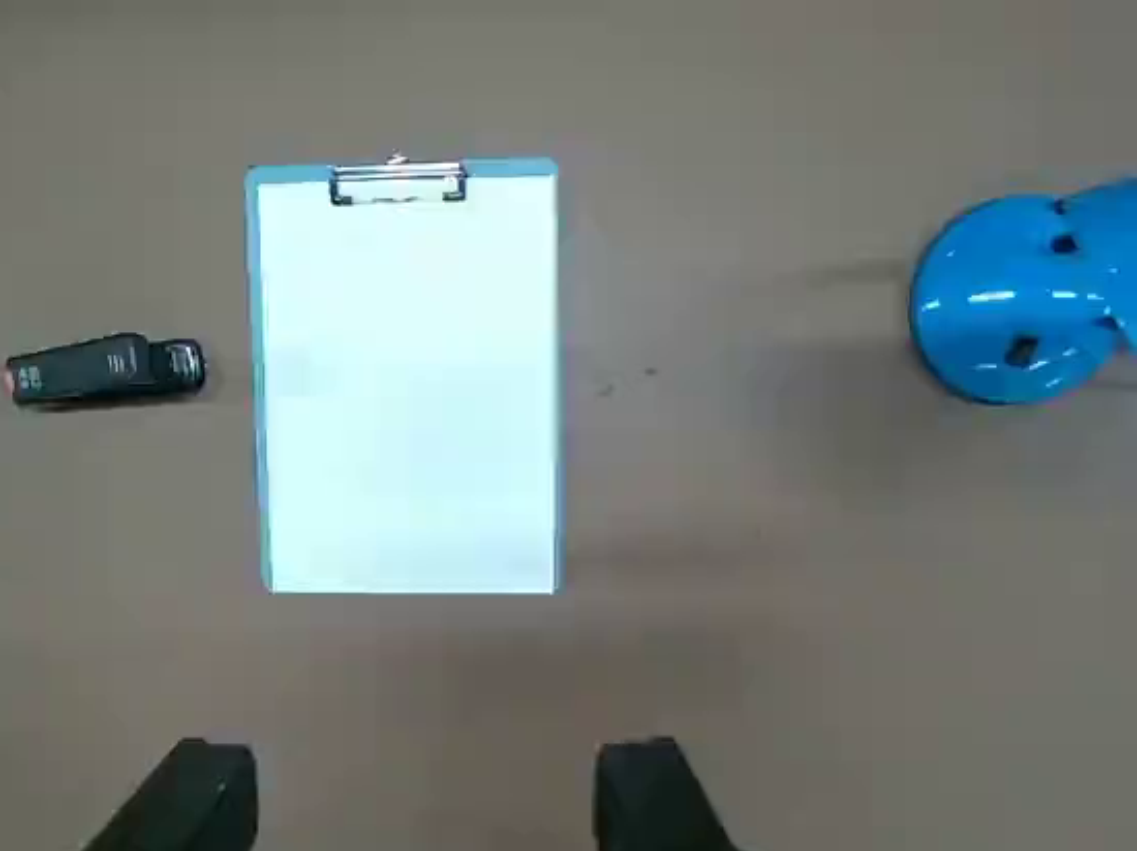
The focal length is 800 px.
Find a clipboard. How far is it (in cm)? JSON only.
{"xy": [259, 352], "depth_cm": 58.0}
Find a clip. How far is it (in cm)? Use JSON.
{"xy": [397, 184], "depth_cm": 55.7}
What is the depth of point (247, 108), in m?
0.56
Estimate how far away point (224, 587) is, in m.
0.61
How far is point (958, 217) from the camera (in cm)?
53.8
